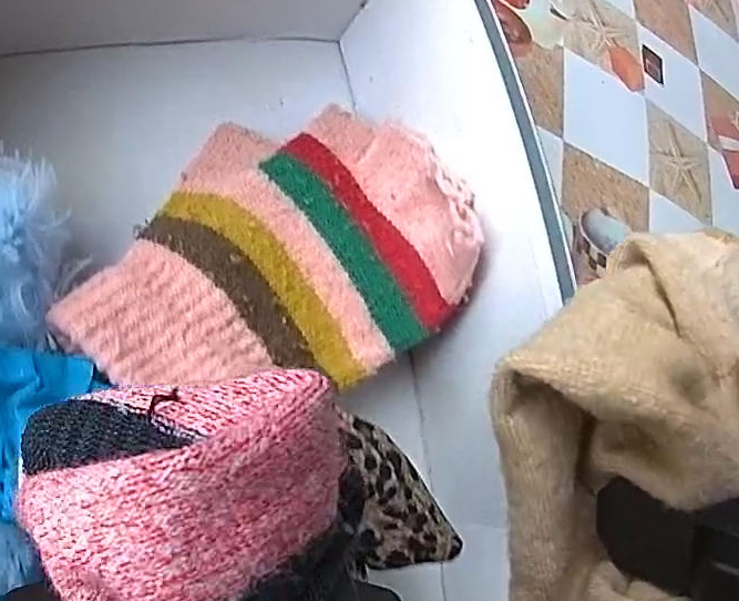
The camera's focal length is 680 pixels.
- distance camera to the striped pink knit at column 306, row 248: 22.7 cm
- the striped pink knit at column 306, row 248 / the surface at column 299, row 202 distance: 1.6 cm
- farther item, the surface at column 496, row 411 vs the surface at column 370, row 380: the surface at column 370, row 380
